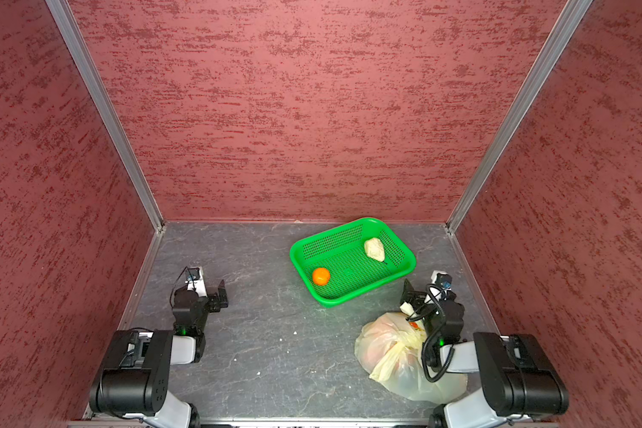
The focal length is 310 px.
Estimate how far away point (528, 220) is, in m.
0.887
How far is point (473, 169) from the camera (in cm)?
109.0
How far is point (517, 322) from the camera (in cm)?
92.6
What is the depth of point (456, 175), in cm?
111.8
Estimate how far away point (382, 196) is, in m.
1.171
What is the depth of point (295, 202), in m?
1.193
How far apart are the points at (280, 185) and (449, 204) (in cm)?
67.7
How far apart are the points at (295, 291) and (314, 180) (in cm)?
40.5
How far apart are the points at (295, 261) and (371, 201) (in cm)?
41.4
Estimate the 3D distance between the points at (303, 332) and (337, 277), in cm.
23.6
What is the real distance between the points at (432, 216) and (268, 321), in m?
0.806
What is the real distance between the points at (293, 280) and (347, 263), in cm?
20.4
